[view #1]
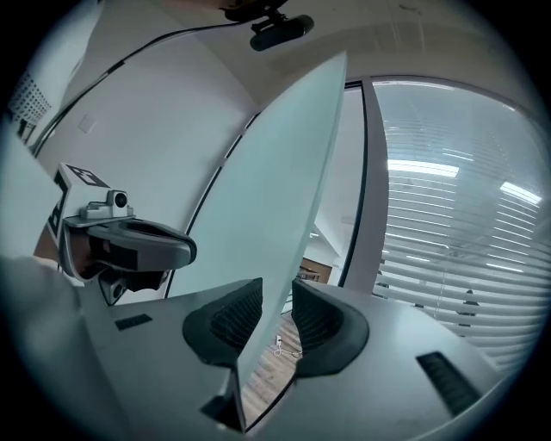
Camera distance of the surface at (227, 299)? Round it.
roughly 6 cm

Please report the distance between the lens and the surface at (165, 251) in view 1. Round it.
roughly 8 cm

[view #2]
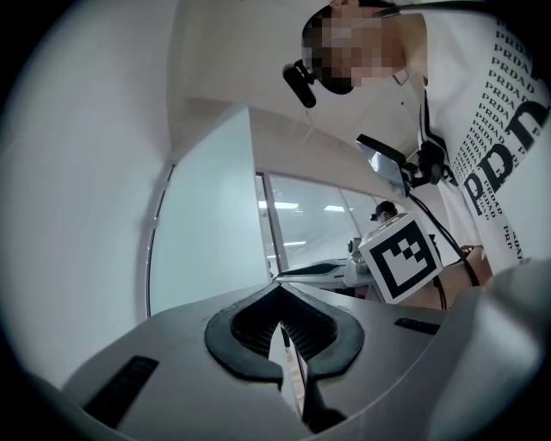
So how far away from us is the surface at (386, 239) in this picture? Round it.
roughly 9 cm

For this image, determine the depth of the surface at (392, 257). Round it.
roughly 9 cm

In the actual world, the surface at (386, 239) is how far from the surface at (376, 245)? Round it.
roughly 1 cm

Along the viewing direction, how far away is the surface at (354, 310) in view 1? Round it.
roughly 5 cm

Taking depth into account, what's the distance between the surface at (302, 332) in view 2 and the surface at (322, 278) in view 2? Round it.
roughly 8 cm

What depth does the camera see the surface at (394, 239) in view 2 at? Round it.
roughly 9 cm

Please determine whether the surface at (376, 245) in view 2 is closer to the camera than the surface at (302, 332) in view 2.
no

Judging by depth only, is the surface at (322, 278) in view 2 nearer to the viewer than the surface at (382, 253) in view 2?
no

